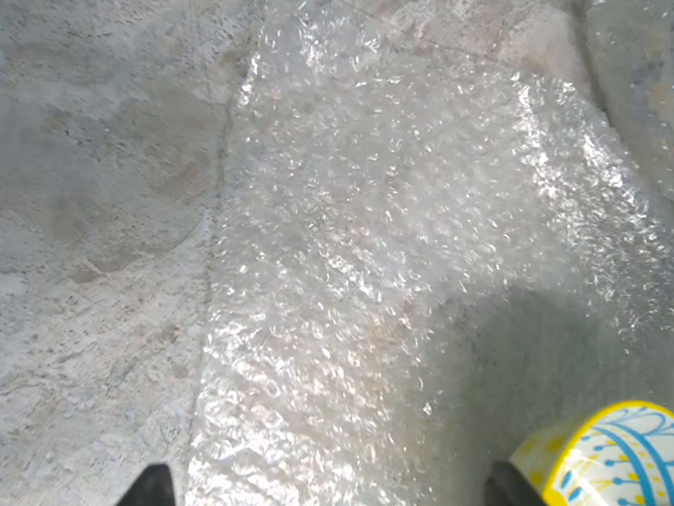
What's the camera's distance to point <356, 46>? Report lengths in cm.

22.0

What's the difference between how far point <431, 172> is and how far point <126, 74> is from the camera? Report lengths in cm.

6.1

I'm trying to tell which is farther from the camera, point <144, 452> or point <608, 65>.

point <608, 65>

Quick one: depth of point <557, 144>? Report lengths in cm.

28.0

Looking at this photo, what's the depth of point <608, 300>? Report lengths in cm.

30.1

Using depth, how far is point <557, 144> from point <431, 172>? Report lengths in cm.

9.1

